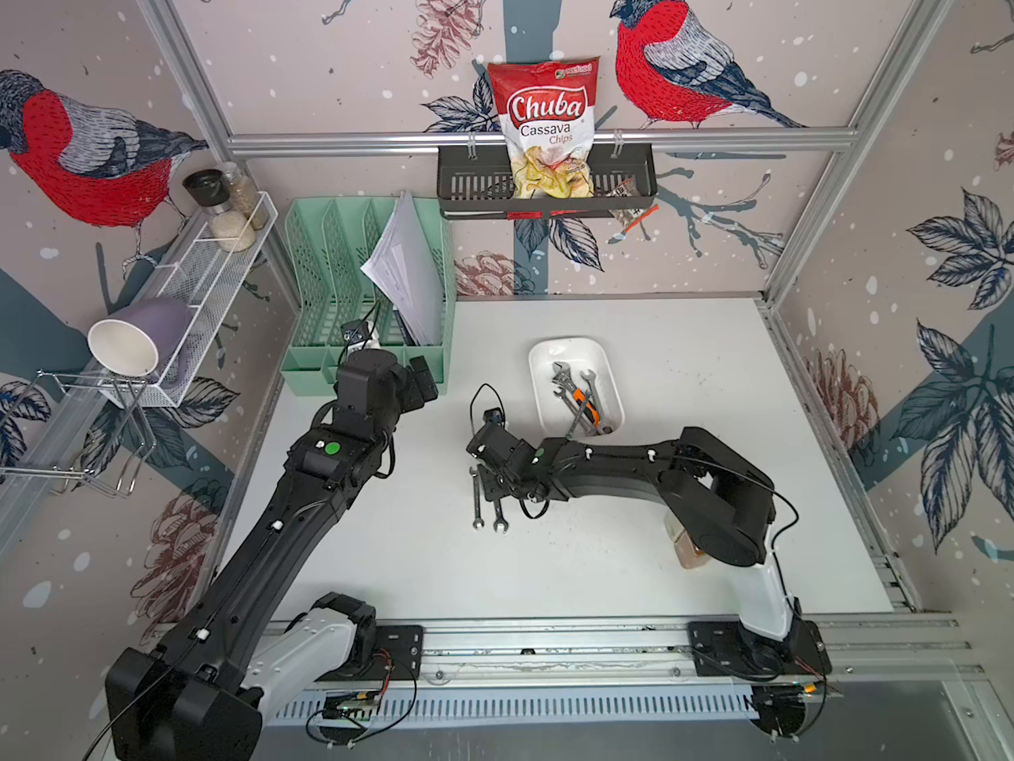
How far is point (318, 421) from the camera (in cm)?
57.9
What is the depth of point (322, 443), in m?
0.538
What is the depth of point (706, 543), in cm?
52.0
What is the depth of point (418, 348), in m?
1.041
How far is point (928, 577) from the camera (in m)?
0.833
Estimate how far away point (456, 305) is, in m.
1.225
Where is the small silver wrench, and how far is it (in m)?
(477, 523), 0.877 m
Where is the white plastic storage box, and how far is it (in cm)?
(578, 391), 103.9 cm
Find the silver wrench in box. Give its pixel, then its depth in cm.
(578, 412), 101.4 cm
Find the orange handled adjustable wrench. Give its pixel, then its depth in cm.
(562, 375), 107.0 cm
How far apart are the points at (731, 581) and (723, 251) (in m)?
0.830
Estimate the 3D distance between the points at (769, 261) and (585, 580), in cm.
88.3
